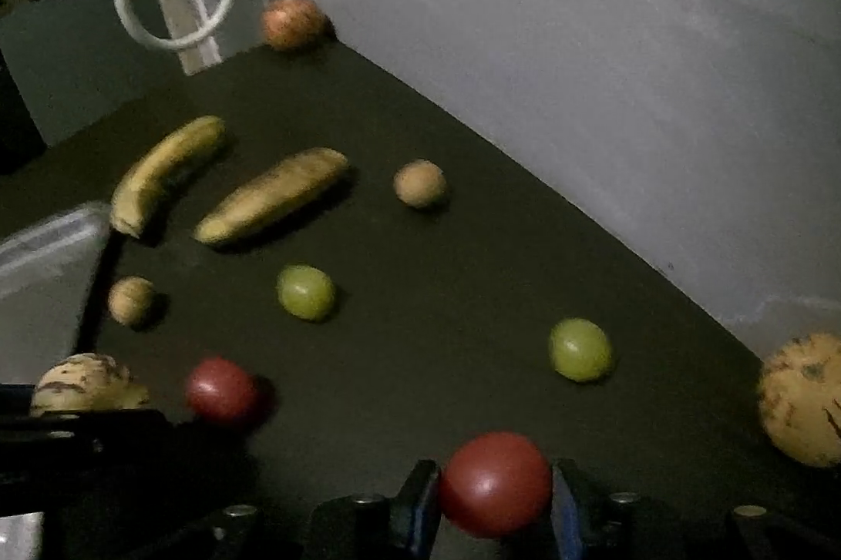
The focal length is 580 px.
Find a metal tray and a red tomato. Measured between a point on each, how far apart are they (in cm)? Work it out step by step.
Metal tray: pixel (7, 317), depth ≈ 30.7 cm
Red tomato: pixel (495, 484), depth ≈ 13.7 cm
Difference across the image ≈ 36.1 cm
Depth difference = 30.7 - 13.7 = 17.0 cm
Distance = sqrt(difference across the image^2 + depth difference^2) = sqrt(36.1^2 + 17.0^2) = 39.9 cm
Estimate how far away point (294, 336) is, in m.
0.277
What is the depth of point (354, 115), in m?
0.415
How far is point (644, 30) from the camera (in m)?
0.218
